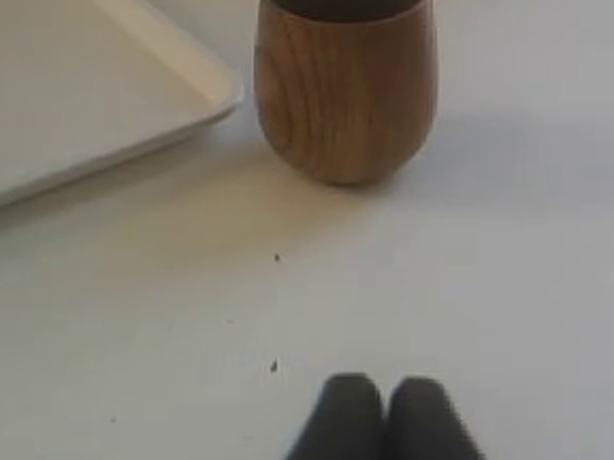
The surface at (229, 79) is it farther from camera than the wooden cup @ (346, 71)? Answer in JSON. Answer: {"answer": true}
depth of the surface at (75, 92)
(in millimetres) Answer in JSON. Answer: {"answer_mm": 528}
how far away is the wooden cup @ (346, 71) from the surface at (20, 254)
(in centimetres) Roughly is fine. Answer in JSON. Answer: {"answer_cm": 15}
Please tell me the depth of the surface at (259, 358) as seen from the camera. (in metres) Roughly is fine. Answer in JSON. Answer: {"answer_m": 0.38}
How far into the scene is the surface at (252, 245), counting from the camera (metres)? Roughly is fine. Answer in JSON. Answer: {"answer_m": 0.43}
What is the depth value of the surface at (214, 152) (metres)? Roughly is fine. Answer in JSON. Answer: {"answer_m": 0.49}
